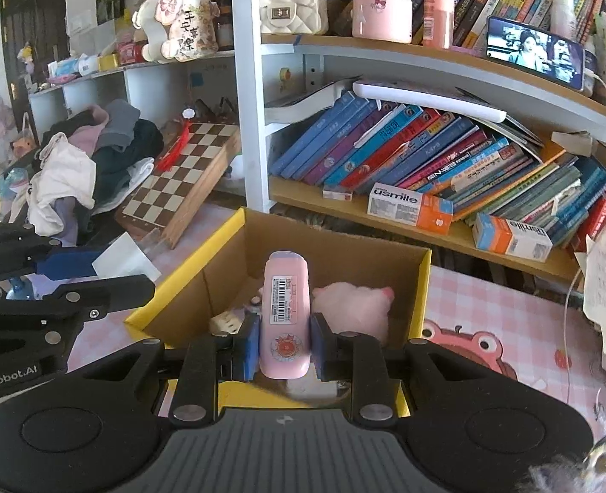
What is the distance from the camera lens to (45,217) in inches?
16.97

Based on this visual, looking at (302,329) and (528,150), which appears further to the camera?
(528,150)

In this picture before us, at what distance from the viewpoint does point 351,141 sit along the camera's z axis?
1.787 feet

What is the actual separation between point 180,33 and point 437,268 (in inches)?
23.35

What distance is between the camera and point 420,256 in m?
0.34

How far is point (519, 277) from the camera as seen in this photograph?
1.804 ft

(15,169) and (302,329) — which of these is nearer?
(302,329)

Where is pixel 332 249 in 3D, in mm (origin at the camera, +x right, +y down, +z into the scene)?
(36, 4, 379)

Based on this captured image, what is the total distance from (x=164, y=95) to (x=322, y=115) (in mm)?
519

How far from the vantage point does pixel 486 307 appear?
16.58 inches

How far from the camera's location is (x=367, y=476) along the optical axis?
1.58 inches

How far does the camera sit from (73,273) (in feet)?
0.47

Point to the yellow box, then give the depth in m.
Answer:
(423, 302), 0.273 m

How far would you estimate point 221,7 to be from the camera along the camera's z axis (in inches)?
18.77

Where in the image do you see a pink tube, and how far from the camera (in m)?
(285, 317), 0.138 m

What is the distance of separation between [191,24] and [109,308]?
53.7cm

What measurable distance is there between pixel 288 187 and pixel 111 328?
41.5 cm

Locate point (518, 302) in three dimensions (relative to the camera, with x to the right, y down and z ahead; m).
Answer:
(0.353, 0.090, 0.426)

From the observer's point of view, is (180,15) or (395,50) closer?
(395,50)
